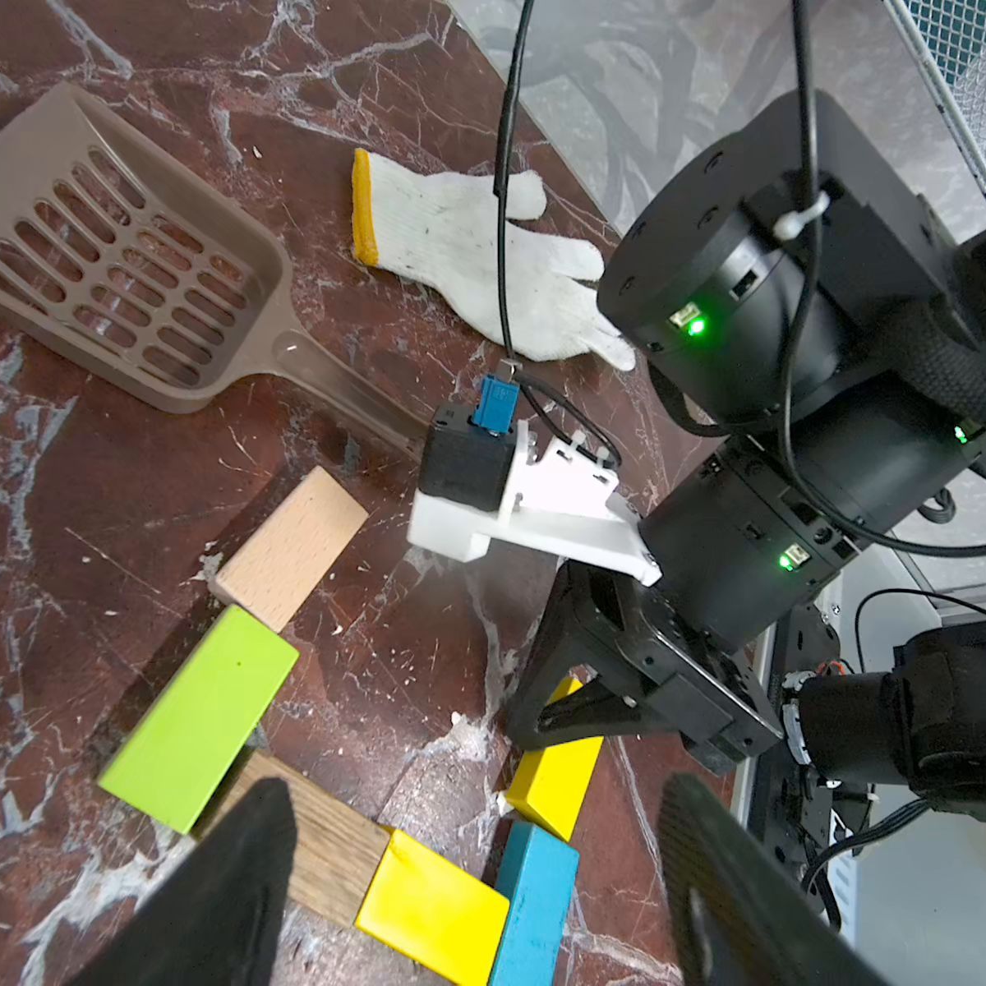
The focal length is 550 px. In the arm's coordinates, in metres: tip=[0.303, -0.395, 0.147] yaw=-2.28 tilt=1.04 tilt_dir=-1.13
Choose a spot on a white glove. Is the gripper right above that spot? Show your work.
White glove: pixel (462, 248)
Going straight down, the gripper lands at: (262, 785)
Error right in the image ≈ 0.068 m
Error up in the image ≈ 0.266 m
Image right, in the arm's axes = (cos(yaw), sin(yaw)) = (cos(-2.28), sin(-2.28)) = (-0.651, -0.759)
Image up, in the arm's axes = (-sin(yaw), cos(yaw)) = (0.759, -0.651)
Move = error right × image right + error up × image up = 0.068 × (-0.651, -0.759) + 0.266 × (0.759, -0.651) = (0.158, -0.225) m
New position = tip + move = (0.303, -0.395) + (0.158, -0.225) = (0.461, -0.620) m
Length of the move = √(0.158² + (-0.225)²) = 0.275 m
Lined up (within 0.02 m)? 0.275 ≥ 0.02, so no
